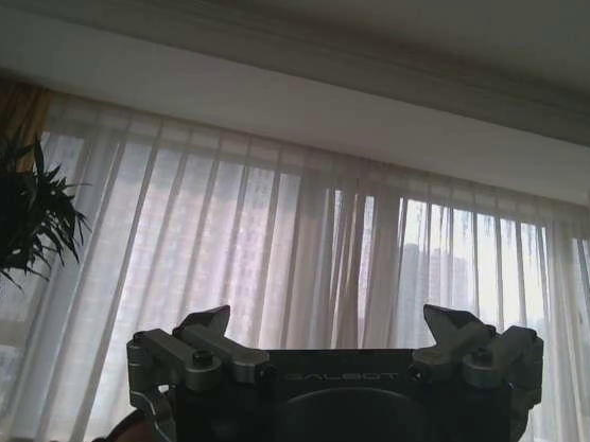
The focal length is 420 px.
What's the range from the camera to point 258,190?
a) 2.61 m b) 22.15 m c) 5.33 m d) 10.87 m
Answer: a) 2.61 m
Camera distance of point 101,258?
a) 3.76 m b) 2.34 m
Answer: b) 2.34 m
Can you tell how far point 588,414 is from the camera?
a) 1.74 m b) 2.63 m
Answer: b) 2.63 m
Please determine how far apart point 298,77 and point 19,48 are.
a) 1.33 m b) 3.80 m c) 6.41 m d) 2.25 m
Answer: a) 1.33 m
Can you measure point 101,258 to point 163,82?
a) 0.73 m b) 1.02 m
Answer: b) 1.02 m
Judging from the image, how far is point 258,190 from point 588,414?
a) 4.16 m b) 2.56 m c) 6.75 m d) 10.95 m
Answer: b) 2.56 m
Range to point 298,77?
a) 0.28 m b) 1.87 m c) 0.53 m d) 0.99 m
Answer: b) 1.87 m
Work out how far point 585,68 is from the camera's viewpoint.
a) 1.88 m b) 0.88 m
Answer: a) 1.88 m
